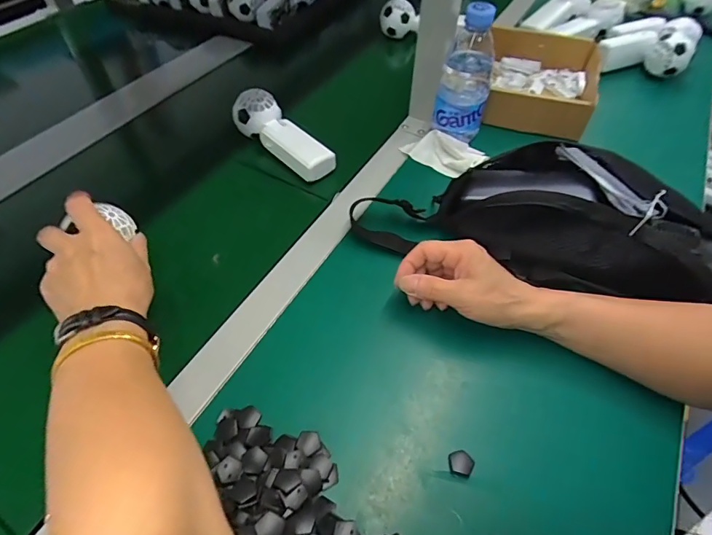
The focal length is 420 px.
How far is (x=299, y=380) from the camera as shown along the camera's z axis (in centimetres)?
37.0

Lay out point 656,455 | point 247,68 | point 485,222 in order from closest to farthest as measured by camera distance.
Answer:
1. point 656,455
2. point 485,222
3. point 247,68

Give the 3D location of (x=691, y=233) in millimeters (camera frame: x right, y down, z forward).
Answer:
(316, -32, 396)

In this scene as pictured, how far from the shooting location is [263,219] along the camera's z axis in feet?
1.823

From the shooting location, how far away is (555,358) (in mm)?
375

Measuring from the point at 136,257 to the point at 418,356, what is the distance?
25.9cm

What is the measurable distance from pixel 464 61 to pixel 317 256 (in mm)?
291

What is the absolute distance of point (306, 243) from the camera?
48.2 cm

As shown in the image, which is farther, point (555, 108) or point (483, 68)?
point (555, 108)

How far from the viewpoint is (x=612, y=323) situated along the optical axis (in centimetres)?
34.9

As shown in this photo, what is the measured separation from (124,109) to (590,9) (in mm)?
994

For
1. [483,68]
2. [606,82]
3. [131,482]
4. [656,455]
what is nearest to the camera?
[131,482]

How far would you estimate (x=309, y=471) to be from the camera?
0.312m

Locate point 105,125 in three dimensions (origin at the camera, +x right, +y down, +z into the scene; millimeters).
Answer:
(-580, -329, 970)

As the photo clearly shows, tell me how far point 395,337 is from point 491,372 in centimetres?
9.0

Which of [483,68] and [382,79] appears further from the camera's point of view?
[382,79]

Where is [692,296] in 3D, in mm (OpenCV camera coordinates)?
(318, 27, 396)

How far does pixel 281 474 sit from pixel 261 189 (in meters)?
0.353

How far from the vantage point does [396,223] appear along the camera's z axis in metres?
0.468

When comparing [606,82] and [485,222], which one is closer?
[485,222]

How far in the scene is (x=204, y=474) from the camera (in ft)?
0.745

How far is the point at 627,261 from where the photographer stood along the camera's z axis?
0.397 metres

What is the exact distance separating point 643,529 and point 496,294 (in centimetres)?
20.1
